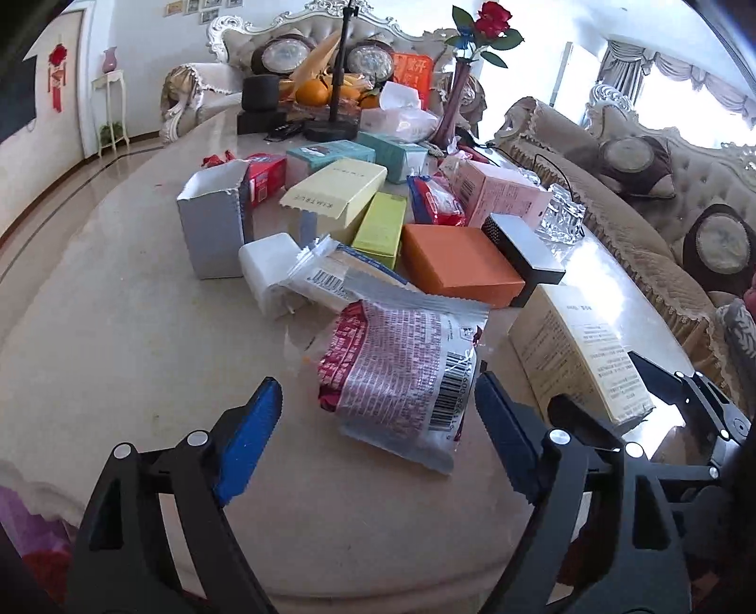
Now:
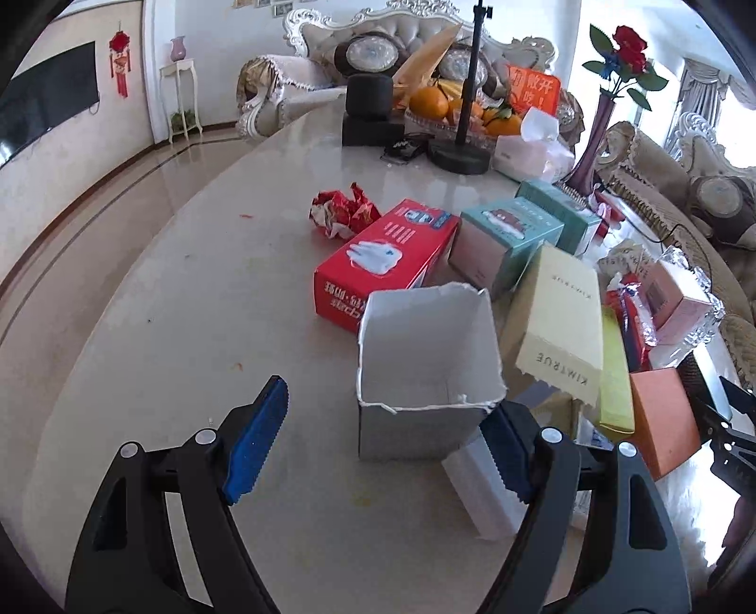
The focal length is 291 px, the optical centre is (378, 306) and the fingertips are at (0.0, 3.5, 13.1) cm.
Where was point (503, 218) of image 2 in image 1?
[315, 149]
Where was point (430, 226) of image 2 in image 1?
[263, 162]
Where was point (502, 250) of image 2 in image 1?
[305, 165]
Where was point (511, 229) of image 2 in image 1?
[316, 153]
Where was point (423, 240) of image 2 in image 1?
[253, 169]
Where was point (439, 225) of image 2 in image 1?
[270, 161]
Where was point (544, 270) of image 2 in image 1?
[328, 167]
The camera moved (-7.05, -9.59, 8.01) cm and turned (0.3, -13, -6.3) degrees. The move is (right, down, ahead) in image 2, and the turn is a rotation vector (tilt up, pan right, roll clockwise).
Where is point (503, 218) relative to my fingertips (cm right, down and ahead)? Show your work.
Same point in image 1: (315, 149)
Lens distortion: too large to triangulate
Depth ~ 17.5 cm
Right of the camera ~ 8.4 cm
Down from the camera ~ -5.9 cm
From the fingertips = (right, down, depth) - fingertips = (8.4, -5.9, 17.5) - (0.0, 3.5, 13.1) = (8.4, -9.4, 4.4) cm
Between the fingers? no
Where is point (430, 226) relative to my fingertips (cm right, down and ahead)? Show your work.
Same point in image 1: (263, 162)
Lens distortion: too large to triangulate
Depth ~ 18.0 cm
Right of the camera ~ 3.3 cm
Down from the camera ~ -5.2 cm
From the fingertips = (right, down, depth) - fingertips = (3.3, -5.2, 18.0) - (0.0, 3.5, 13.1) = (3.3, -8.7, 4.9) cm
Between the fingers? no
